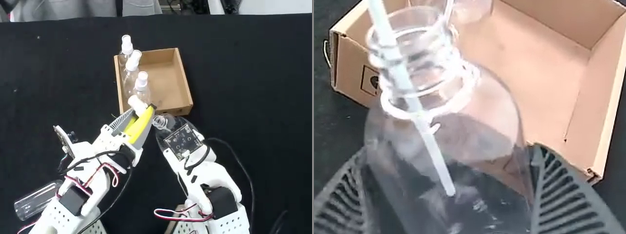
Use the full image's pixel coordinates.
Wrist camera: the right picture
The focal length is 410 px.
how far away is point (578, 83) from the cardboard box at (560, 44)
(Unit: centimetres) No need to be exact.
About 4 cm
How far back from the lens is the cardboard box at (560, 44) in centimetres? No need to be exact.
About 31 cm
Under 20 cm from the camera, point (497, 11)?
Nope
Does point (484, 4) fall at a range of less than 30 cm from the camera?
Yep
need distance point (497, 11) to point (484, 4)
(Unit: centimetres) No need to be exact.
About 12 cm
depth of point (528, 181)
(Unit: centimetres) No need to be exact.
About 11 cm
what depth is point (578, 83) at
(Unit: centimetres) No need to be exact.
About 30 cm
what is distance of point (555, 31) to the camera
(Unit: centimetres) No need to be exact.
About 32 cm
